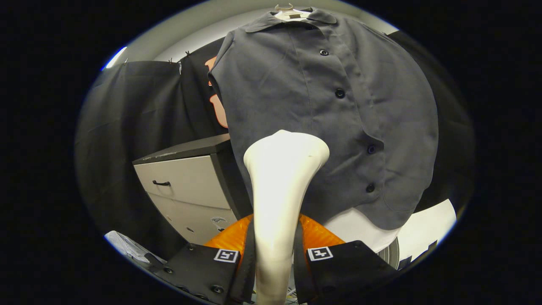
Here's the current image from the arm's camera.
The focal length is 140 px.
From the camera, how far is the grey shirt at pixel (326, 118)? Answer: roughly 190 mm
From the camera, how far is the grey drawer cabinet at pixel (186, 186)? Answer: roughly 308 mm
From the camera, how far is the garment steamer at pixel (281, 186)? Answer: roughly 115 mm
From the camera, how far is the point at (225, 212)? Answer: roughly 313 mm
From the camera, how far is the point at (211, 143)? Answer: roughly 282 mm
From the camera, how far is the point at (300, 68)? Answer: roughly 180 mm
